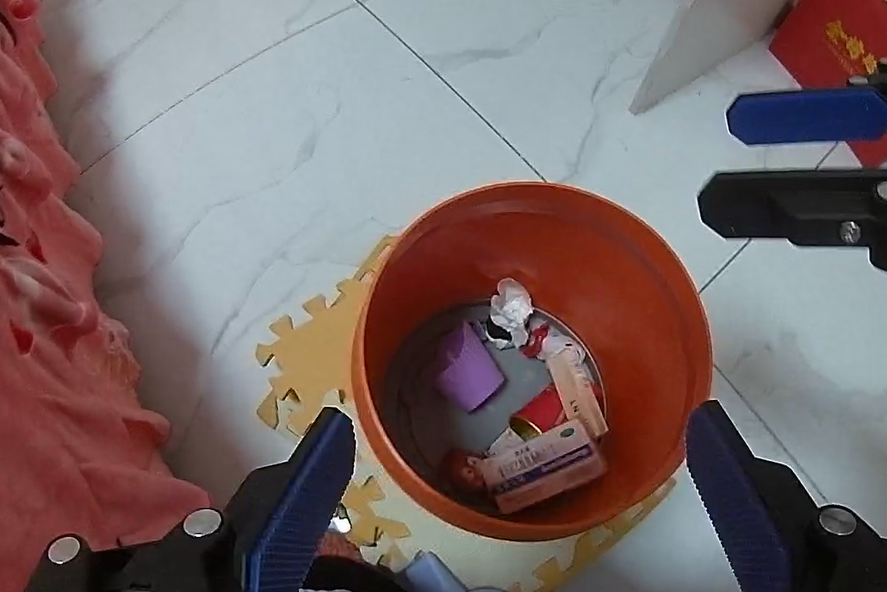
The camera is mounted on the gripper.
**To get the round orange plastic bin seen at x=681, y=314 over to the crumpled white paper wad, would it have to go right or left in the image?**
left

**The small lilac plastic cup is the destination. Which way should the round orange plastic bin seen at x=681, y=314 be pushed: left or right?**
left

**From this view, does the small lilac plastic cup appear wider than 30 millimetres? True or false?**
True

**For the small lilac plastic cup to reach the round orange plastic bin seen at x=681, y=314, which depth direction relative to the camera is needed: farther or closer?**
closer

